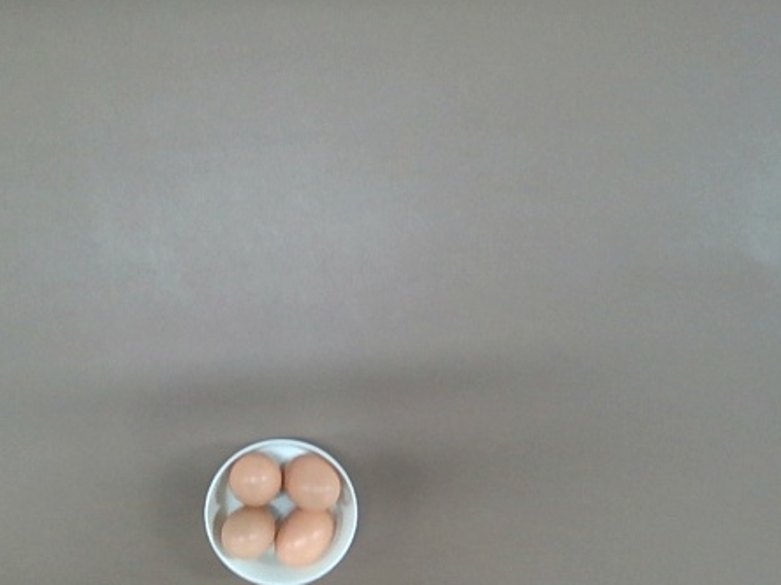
**Question:** Would placing the egg at pixel (303, 538) require less free space than placing the white bowl at pixel (264, 571)?
**Answer:** Yes

**Question:** From the point of view of a person staring straight into this camera, is the white bowl at pixel (264, 571) toward their right or left?
**Answer:** Right

